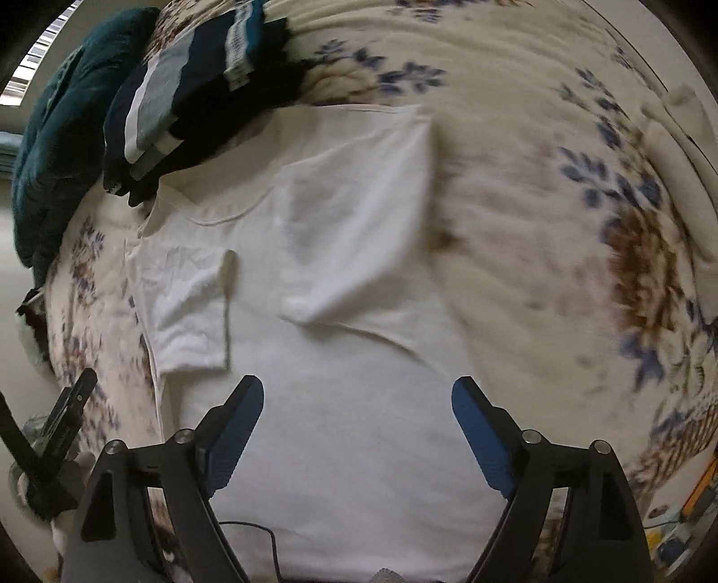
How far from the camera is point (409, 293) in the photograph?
261 millimetres

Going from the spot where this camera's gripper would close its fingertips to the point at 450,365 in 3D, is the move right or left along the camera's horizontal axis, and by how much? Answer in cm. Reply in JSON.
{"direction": "right", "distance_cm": 8.3}

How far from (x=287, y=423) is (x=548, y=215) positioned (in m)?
0.362

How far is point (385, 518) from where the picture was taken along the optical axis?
265 millimetres

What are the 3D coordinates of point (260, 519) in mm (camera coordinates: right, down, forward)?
(-152, 321, 307)

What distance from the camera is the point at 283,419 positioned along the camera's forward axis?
0.293m

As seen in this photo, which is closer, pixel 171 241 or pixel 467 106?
pixel 467 106

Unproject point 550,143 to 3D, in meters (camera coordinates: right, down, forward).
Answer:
(0.215, -0.184, 0.226)

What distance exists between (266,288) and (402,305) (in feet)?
0.510

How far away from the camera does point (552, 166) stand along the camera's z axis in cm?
22.8

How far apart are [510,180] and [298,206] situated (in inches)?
9.16

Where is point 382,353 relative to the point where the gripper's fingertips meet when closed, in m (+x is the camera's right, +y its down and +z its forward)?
(0.019, 0.011, 0.141)

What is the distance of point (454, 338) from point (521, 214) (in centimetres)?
14.5

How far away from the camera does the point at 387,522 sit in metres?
0.264

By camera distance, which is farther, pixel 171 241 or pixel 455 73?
pixel 171 241

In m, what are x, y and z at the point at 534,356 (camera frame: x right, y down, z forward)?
(0.167, 0.050, 0.230)

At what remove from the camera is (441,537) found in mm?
244

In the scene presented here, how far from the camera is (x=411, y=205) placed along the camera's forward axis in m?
0.254

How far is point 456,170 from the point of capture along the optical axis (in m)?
0.258

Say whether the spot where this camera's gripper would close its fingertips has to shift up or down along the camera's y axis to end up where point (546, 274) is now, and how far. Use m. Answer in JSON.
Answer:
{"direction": "up", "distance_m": 0.066}

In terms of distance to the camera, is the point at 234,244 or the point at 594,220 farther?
the point at 234,244

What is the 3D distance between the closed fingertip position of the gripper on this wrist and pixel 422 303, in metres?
0.146

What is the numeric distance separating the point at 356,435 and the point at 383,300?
144mm

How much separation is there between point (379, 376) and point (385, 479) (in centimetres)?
12.2

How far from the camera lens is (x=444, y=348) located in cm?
25.4
